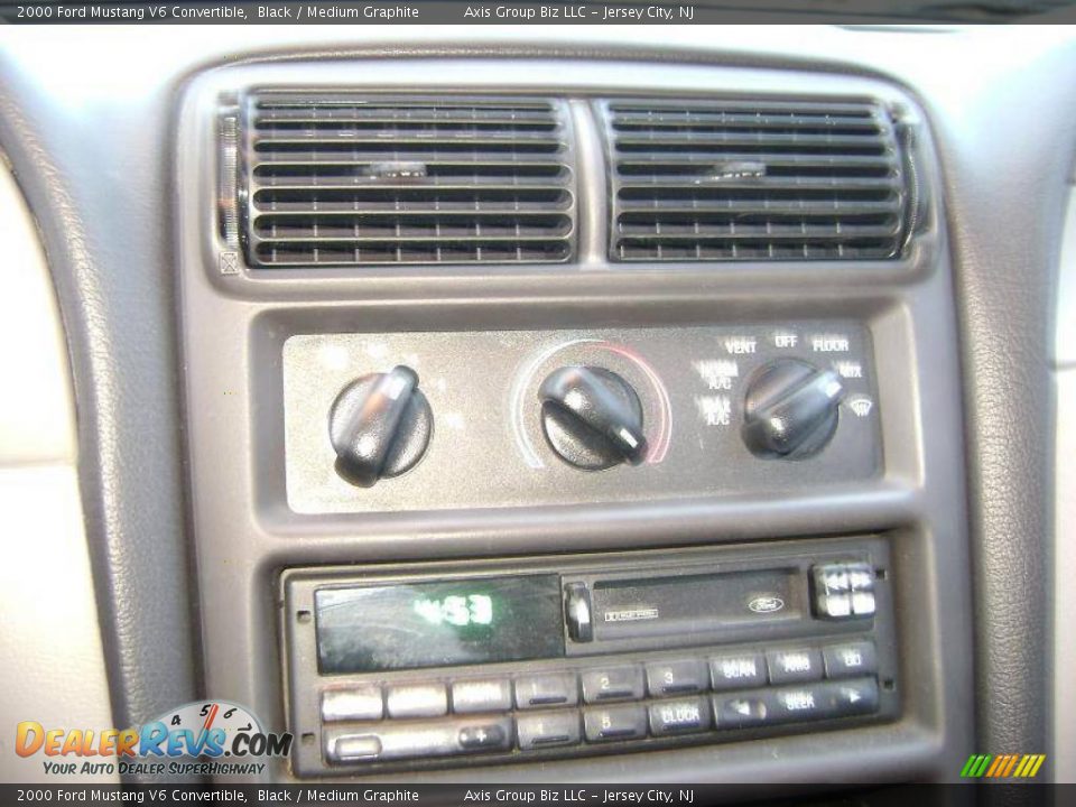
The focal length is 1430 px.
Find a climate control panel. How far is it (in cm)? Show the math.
Location: (575, 415)
Edges: (288, 424), (875, 406)
Apparent size = √((875 - 288)² + (424 - 406)²) = 587 px
True size ≈ 18.5 cm
Depth = focal length × true size / apparent size = 1430 × 18.5 / 587 = 45.1 cm
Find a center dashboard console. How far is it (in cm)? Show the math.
Location: (576, 418)
Edges: (184, 244), (968, 597)
Apparent size = √((968 - 184)² + (597 - 244)²) = 860 px
True size ≈ 26.8 cm
Depth = focal length × true size / apparent size = 1430 × 26.8 / 860 = 44.6 cm
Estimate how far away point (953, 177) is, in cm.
47.6
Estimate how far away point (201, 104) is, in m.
0.444
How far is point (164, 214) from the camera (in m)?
0.437
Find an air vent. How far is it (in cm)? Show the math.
Location: (407, 181)
Edges: (246, 178), (573, 183)
Apparent size = √((573 - 246)² + (183 - 178)²) = 327 px
True size ≈ 9.9 cm
Depth = focal length × true size / apparent size = 1430 × 9.9 / 327 = 43.3 cm
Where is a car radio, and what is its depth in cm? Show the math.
Location: (586, 654)
Edges: (286, 676), (891, 631)
Apparent size = √((891 - 286)² + (676 - 631)²) = 607 px
True size ≈ 18.7 cm
Depth = focal length × true size / apparent size = 1430 × 18.7 / 607 = 44.1 cm
